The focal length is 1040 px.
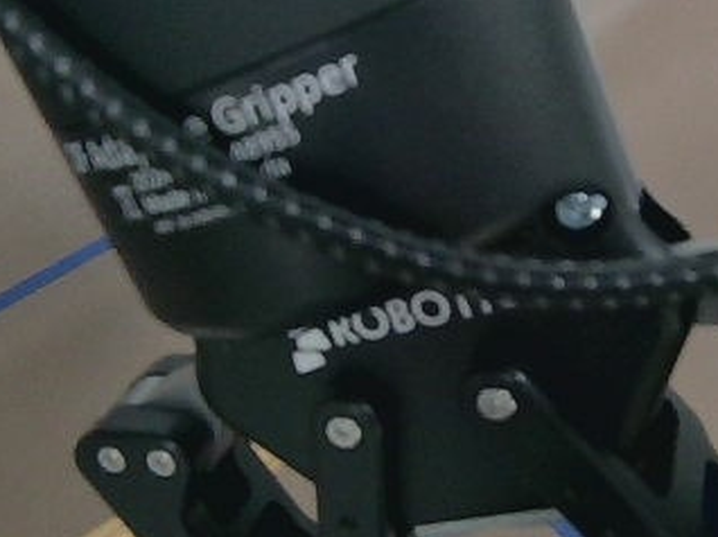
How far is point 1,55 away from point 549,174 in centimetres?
62.9

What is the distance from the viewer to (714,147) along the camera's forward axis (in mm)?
593

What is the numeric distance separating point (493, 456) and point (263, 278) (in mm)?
38

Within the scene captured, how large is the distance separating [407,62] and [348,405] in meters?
0.045

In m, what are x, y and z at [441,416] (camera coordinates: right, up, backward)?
(0.010, -0.019, -0.132)

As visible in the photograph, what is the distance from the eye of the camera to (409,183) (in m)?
0.112

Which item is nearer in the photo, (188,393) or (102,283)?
(188,393)

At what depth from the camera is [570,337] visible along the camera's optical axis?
4.81 inches

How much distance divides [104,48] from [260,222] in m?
0.024

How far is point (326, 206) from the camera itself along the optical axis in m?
0.109

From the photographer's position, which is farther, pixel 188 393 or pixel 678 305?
pixel 188 393

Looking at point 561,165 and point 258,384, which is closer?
point 561,165

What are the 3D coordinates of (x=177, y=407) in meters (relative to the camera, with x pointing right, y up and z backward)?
(-0.026, -0.020, -0.152)

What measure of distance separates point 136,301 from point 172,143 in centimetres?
46.2

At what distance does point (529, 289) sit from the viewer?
0.348 ft

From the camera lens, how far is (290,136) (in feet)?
0.362

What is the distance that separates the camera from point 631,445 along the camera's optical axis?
132 millimetres

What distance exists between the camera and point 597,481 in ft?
0.429

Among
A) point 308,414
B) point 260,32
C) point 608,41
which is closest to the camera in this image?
point 260,32

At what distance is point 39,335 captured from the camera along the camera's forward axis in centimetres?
54.5

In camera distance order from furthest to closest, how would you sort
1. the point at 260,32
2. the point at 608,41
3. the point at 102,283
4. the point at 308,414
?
the point at 608,41, the point at 102,283, the point at 308,414, the point at 260,32

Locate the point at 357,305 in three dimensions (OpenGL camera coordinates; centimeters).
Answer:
(0.0, -0.4, -12.3)

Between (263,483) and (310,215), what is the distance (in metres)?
0.068
